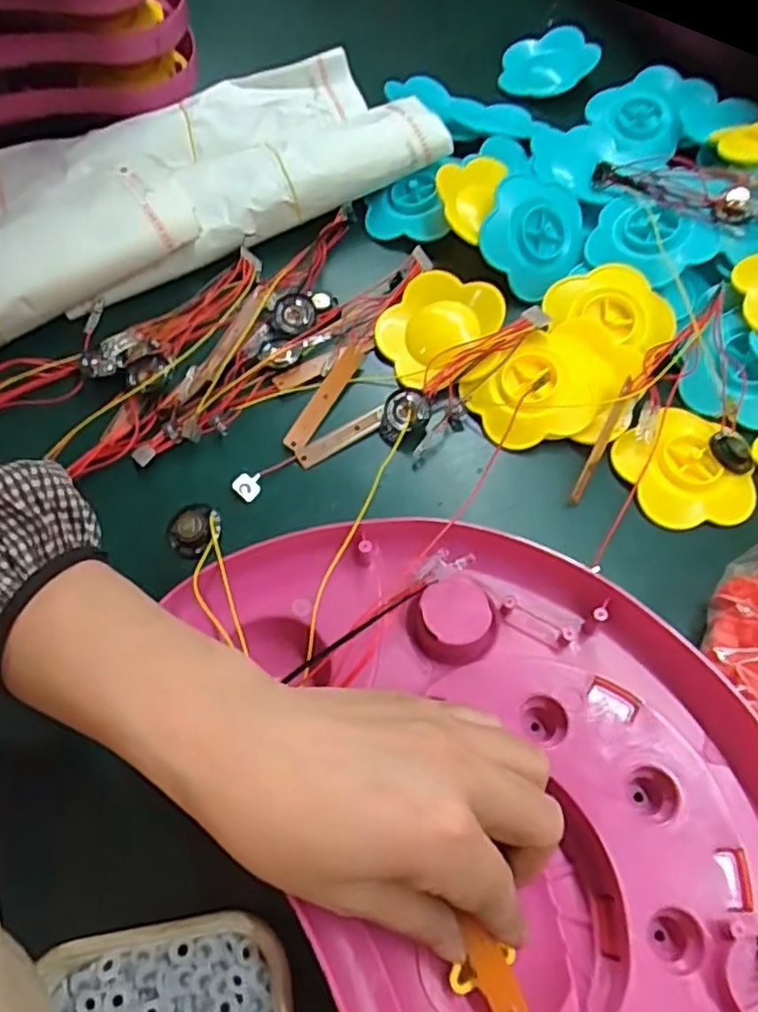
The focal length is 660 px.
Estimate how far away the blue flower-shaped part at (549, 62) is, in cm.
56.2
